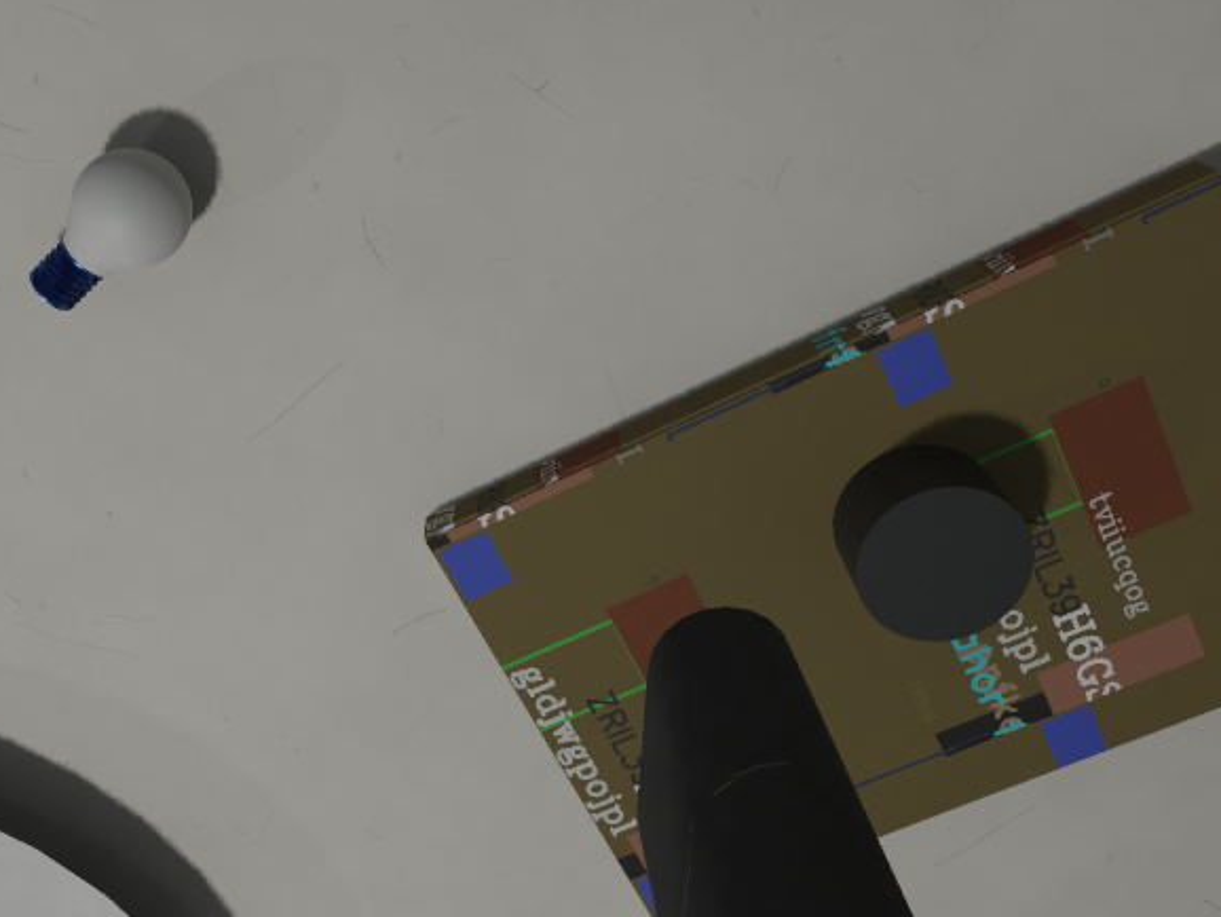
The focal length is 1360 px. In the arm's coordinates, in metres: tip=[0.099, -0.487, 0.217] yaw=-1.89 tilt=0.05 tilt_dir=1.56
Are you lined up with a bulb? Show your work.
Bulb: at (115, 225)
Spot straight below the gripper: (431, 166)
Offset right in the image ~ -0.063 m
Offset up in the image ~ -0.007 m
Image right, in the arm's axes = (cos(yaw), sin(yaw)) = (cos(-1.89), sin(-1.89)) = (-0.314, -0.949)
Image up, in the arm's axes = (-sin(yaw), cos(yaw)) = (0.949, -0.314)
Move = offset right * image right + offset up * image up = -0.063 * (-0.314, -0.949) + (-0.007) * (0.949, -0.314) = (0.013, 0.062) m
Target = tip + move = (0.099, -0.487) + (0.013, 0.062) = (0.112, -0.425) m
Distance to move = sqrt(0.013**2 + 0.062**2) = 0.063 m
Lined up (within 0.02 m)? 0.063 >= 0.02, so no
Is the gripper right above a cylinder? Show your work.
Cylinder: at (932, 544)
Spot straight below the gripper: (431, 166)
Offset right in the image ~ 0.109 m
Offset up in the image ~ -0.071 m
Image right, in the arm's axes = (cos(yaw), sin(yaw)) = (cos(-1.89), sin(-1.89)) = (-0.314, -0.949)
Image up, in the arm's axes = (-sin(yaw), cos(yaw)) = (0.949, -0.314)
Move = offset right * image right + offset up * image up = 0.109 * (-0.314, -0.949) + (-0.071) * (0.949, -0.314) = (-0.102, -0.081) m
Target = tip + move = (0.099, -0.487) + (-0.102, -0.081) = (-0.003, -0.568) m
Distance to move = sqrt((-0.102)**2 + (-0.081)**2) = 0.130 m
Lined up (within 0.02 m)? 0.130 >= 0.02, so no
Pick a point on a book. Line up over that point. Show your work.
Book: at (1061, 406)
Spot straight below the gripper: (431, 166)
Offset right in the image ~ 0.140 m
Offset up in the image ~ -0.047 m
Image right, in the arm's axes = (cos(yaw), sin(yaw)) = (cos(-1.89), sin(-1.89)) = (-0.314, -0.949)
Image up, in the arm's axes = (-sin(yaw), cos(yaw)) = (0.949, -0.314)
Move = offset right * image right + offset up * image up = 0.140 * (-0.314, -0.949) + (-0.047) * (0.949, -0.314) = (-0.089, -0.118) m
Target = tip + move = (0.099, -0.487) + (-0.089, -0.118) = (0.010, -0.605) m
Distance to move = sqrt((-0.089)**2 + (-0.118)**2) = 0.148 m
Lined up to begin with (within 0.02 m)? 0.148 >= 0.02, so no
